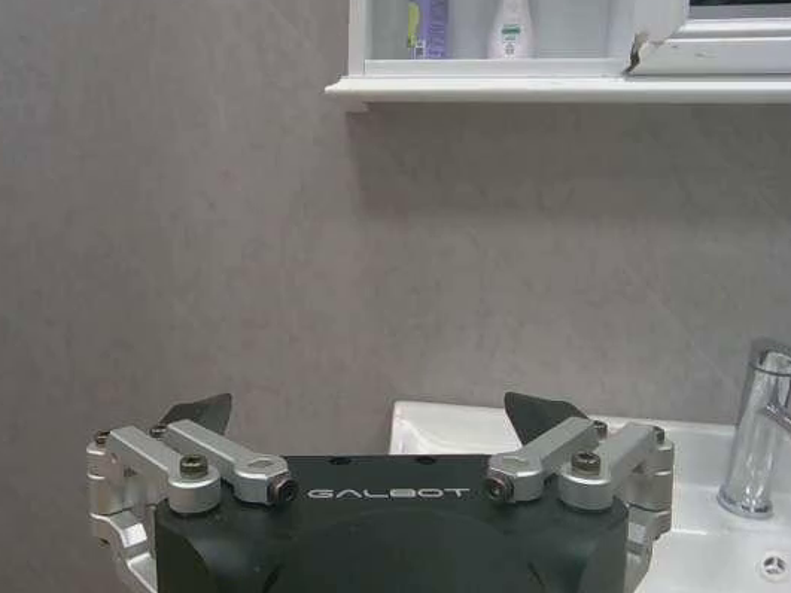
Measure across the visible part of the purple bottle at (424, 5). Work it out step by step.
Real span: about 4.2 cm
Edges: (408, 5), (447, 5)
Apparent span = 447 - 408 = 39 px
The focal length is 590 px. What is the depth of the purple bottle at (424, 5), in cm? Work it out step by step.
Distance from the camera = focal length * real span / apparent span = 590 * 4.2 / 39 = 63.5 cm
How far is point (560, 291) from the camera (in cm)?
71.4
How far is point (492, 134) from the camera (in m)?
0.702
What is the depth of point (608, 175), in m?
0.685
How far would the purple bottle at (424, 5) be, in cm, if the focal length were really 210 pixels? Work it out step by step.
Distance from the camera = focal length * real span / apparent span = 210 * 4.2 / 39 = 22.6 cm
